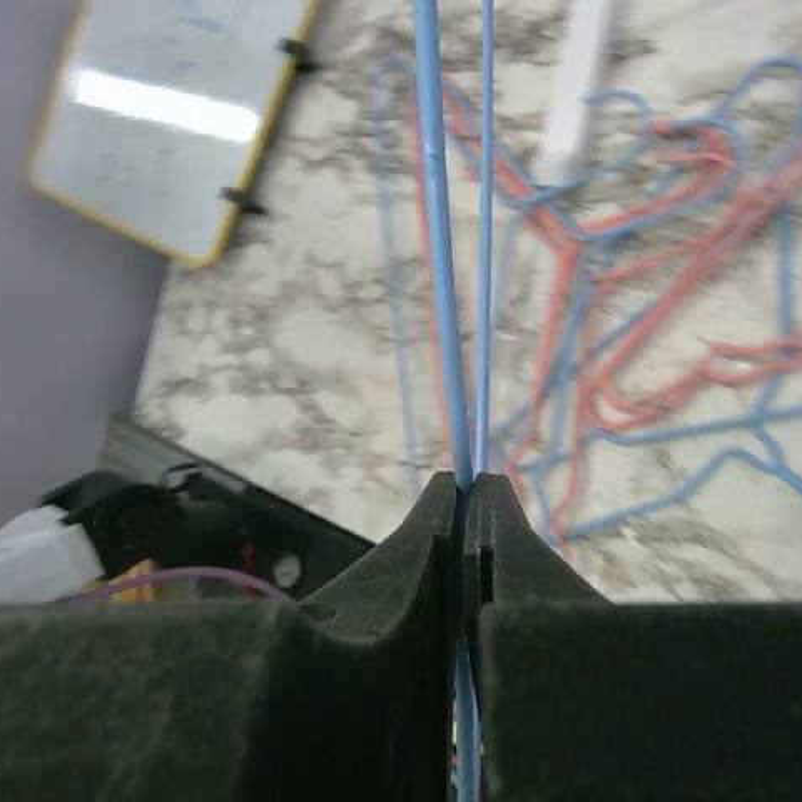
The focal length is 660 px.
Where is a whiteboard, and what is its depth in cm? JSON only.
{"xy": [171, 87], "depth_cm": 62.5}
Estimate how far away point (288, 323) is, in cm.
60.4
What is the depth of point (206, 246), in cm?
64.1
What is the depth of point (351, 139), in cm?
58.6
